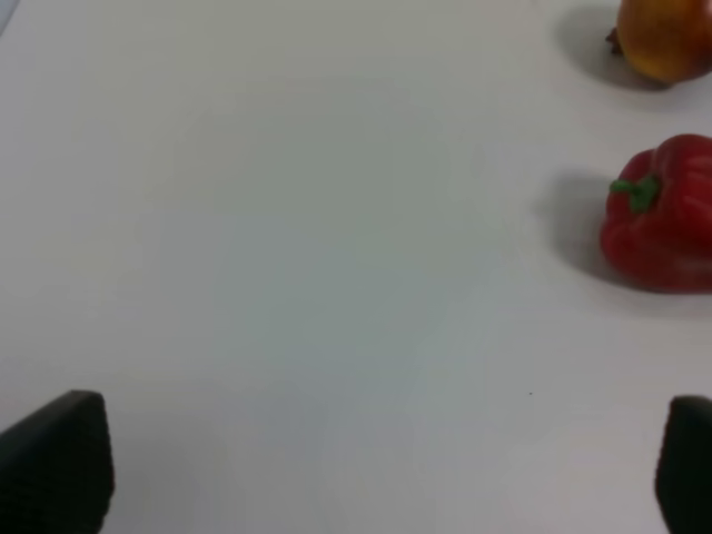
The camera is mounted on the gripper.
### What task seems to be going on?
A gripper seems to be getting ready to pick up produce from a white surface.

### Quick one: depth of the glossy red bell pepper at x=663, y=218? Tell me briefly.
The camera is separated from the glossy red bell pepper at x=663, y=218 by 0.303 m.

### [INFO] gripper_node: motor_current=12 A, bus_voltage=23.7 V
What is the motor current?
The motor current is 12 A.

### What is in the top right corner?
It is a round, reddish-yellow fruit that looks like a pomegranate.

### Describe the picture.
A red bell pepper and a round, reddish-yellow fruit sit at the right side of a plain white surface, with dark gripper fingers at the bottom corners.

